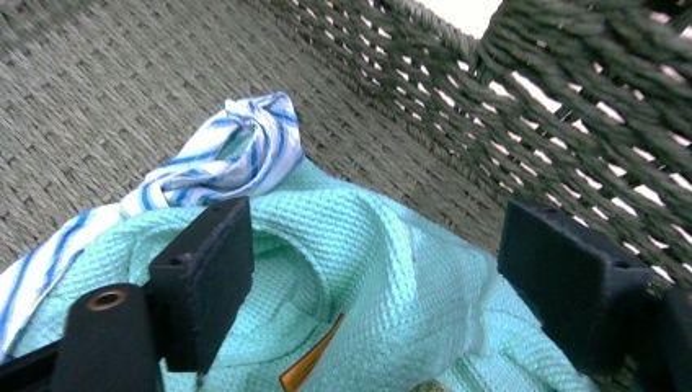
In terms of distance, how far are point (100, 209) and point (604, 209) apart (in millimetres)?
181

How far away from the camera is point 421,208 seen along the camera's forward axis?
167mm

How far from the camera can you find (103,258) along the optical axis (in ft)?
0.397

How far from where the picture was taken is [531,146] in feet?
0.420

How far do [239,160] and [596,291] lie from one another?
121 mm

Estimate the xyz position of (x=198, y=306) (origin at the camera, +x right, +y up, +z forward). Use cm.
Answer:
(-2.8, -2.1, 6.6)

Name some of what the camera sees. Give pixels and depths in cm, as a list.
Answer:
- mint cloth [384, 270]: 10.0 cm

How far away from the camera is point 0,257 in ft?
0.517

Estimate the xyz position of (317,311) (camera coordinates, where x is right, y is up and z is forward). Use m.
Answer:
(-0.011, -0.044, 0.136)

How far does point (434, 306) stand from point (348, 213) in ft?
0.127

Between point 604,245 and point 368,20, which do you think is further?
point 368,20

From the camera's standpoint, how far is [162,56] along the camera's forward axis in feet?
0.635

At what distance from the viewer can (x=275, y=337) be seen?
13.9cm

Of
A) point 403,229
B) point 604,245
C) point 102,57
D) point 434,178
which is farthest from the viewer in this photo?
point 102,57

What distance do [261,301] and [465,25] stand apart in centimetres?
18.6

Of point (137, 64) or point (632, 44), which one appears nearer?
point (632, 44)

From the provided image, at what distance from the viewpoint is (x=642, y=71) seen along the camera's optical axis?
0.080 meters

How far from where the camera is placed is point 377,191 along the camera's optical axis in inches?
6.69
